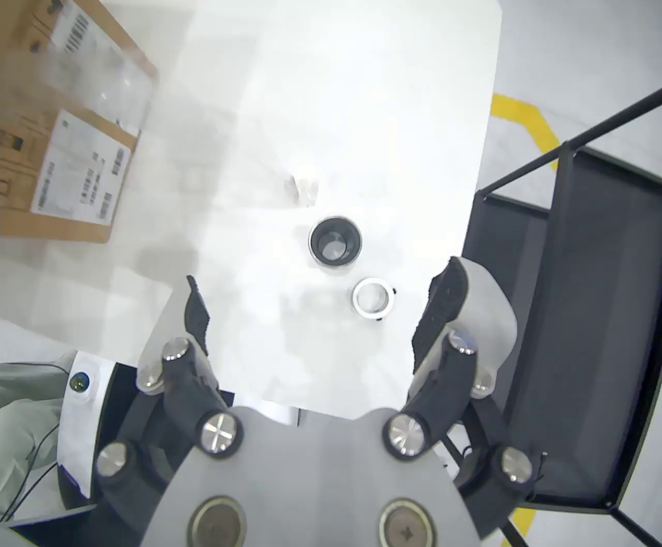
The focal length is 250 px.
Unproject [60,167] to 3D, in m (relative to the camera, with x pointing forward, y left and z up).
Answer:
(0.220, 0.250, 0.093)

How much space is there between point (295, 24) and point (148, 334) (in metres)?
0.45

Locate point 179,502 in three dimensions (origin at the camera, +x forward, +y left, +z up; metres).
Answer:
(0.046, 0.028, -0.048)

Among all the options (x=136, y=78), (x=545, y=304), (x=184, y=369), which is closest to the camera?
(x=184, y=369)

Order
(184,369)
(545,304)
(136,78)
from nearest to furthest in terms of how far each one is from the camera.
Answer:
(184,369)
(136,78)
(545,304)

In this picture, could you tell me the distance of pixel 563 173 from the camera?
0.50 metres

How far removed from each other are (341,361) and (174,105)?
0.39 meters

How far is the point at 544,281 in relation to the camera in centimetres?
49.1

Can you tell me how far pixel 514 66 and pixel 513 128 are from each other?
0.935ft

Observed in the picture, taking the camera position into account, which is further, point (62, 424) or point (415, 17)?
point (62, 424)

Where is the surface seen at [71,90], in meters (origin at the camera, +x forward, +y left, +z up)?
(0.208, 0.233, 0.162)

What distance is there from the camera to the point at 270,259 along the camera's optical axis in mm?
307

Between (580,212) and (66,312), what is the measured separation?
0.95m

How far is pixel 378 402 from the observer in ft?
1.00

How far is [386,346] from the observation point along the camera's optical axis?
305 millimetres

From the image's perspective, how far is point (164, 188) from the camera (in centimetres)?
30.9

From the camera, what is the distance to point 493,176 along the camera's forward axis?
36.11 inches

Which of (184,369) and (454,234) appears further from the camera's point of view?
(454,234)

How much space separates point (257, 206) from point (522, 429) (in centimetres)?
68.3

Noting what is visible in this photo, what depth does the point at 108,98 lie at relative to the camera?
0.25 meters

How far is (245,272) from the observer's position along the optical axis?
308mm

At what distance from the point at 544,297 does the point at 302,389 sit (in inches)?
21.03

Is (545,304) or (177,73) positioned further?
(545,304)
